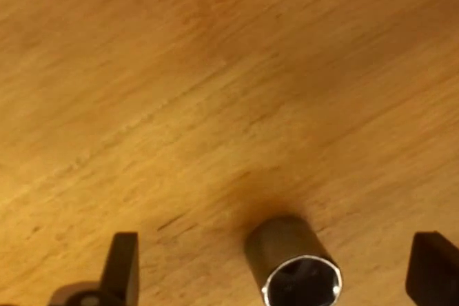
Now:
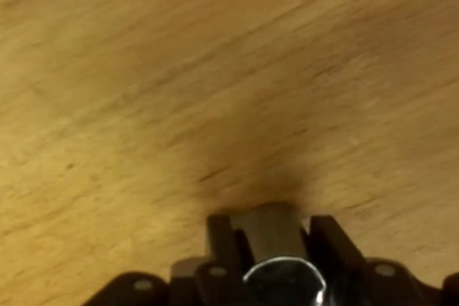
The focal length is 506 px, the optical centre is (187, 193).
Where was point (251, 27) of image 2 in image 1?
[185, 89]
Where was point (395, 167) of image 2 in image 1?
[338, 197]
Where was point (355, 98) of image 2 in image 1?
[290, 140]
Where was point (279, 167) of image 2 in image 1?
[230, 209]
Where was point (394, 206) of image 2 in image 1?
[342, 232]
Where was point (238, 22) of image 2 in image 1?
[172, 85]
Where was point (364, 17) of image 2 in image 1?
[286, 69]
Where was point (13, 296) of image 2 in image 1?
out of view
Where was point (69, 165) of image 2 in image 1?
[34, 229]
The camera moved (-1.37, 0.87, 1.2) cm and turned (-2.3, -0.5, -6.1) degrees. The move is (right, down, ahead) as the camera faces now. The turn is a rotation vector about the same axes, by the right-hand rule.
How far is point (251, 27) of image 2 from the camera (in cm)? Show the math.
Same point in image 1: (185, 89)
Lens distortion: small
Corrected for the turn = (185, 89) rotated by (2.3, 0.5, 6.1) degrees = (202, 68)
Shift in x = 202 − 251 = -49 px
Pixels from centre = 202 − 187 = 15 px
Depth = (focal length × move right − pixels from centre × move ahead) / shift = (506 × (-1.37) − 15 × 1.2) / (-49) = (-693.22 − 18) / (-49) = -711.22 / (-49) = 14.5 cm
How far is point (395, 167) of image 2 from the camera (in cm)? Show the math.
Same point in image 1: (338, 197)
Lens distortion: small
Corrected for the turn = (338, 197) rotated by (2.3, 0.5, 6.1) degrees = (343, 193)
Shift in x = 343 − 395 = -52 px
Pixels from centre = 343 − 187 = 156 px
Depth = (focal length × move right − pixels from centre × move ahead) / shift = (506 × (-1.37) − 156 × 1.2) / (-52) = (-693.22 − 187.2) / (-52) = -880.42 / (-52) = 16.9 cm
